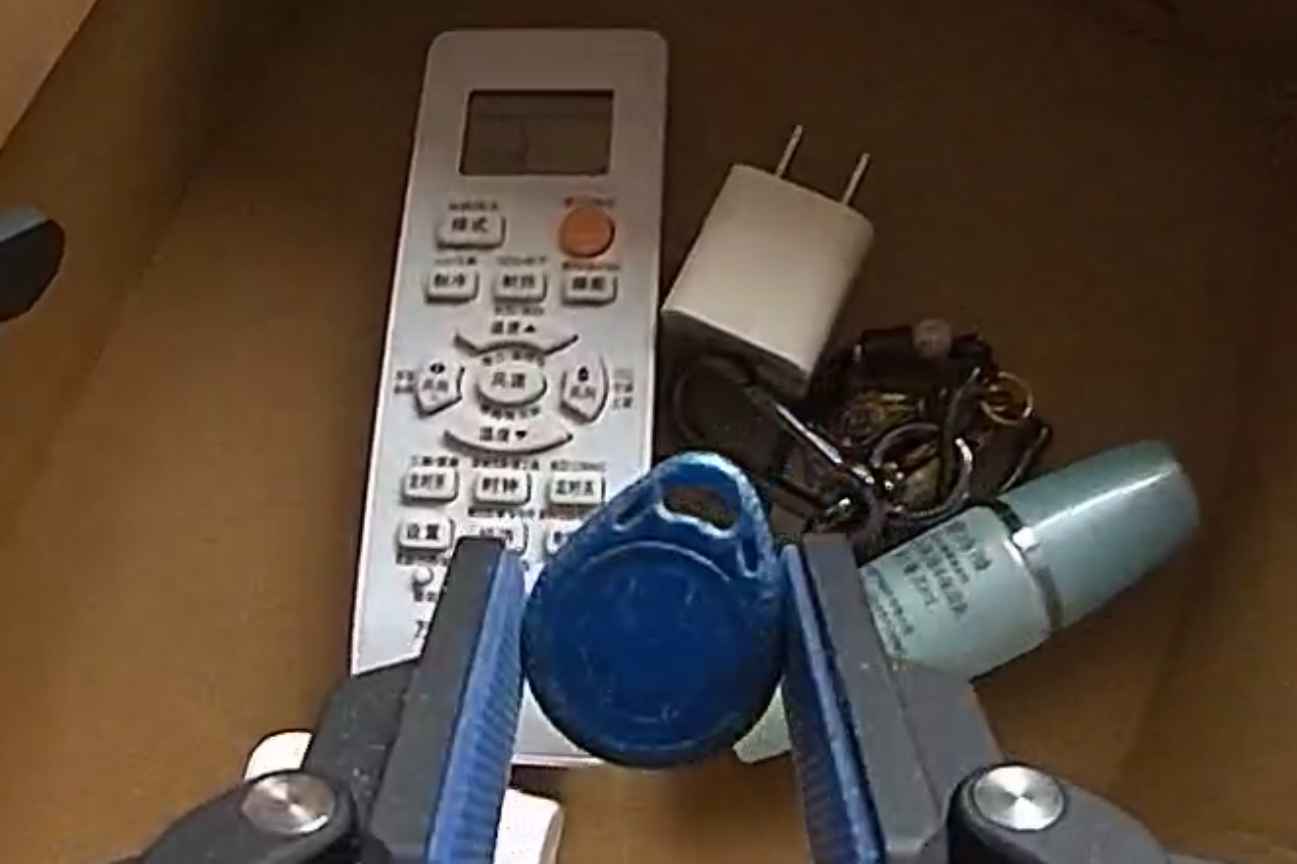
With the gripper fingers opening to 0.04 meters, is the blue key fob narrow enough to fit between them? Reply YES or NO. YES.
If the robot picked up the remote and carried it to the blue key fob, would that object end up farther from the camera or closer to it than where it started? Closer.
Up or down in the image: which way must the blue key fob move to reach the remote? Up.
